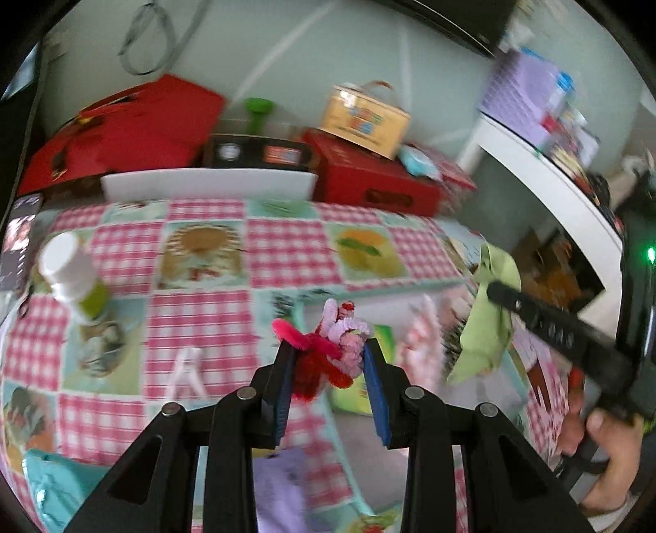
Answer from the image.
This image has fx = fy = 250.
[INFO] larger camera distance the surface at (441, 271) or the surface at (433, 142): The surface at (433, 142).
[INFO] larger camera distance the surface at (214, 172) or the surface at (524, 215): The surface at (524, 215).
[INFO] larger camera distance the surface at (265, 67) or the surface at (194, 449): The surface at (265, 67).
